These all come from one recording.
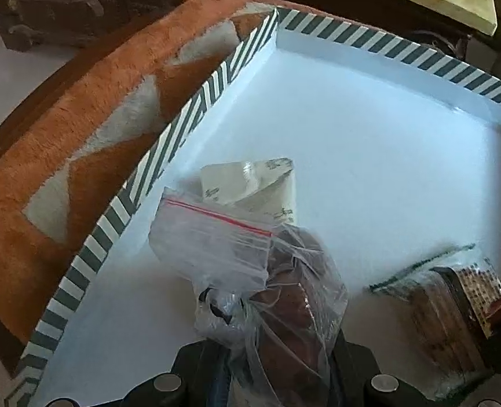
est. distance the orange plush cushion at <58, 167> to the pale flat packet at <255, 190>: 132 mm
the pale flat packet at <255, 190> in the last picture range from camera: 173 mm
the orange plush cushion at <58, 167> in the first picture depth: 206 mm
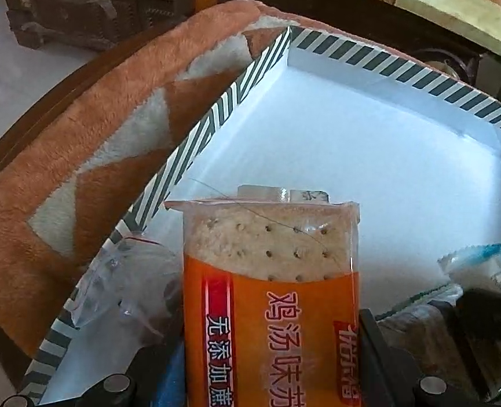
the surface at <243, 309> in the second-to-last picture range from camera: 95 mm
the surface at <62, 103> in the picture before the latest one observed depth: 235 mm
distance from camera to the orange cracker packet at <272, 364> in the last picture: 94 mm
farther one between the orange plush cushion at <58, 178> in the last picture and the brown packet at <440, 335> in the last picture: The orange plush cushion
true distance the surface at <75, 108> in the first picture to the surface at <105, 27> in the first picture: 672 mm
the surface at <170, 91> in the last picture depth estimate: 255 mm
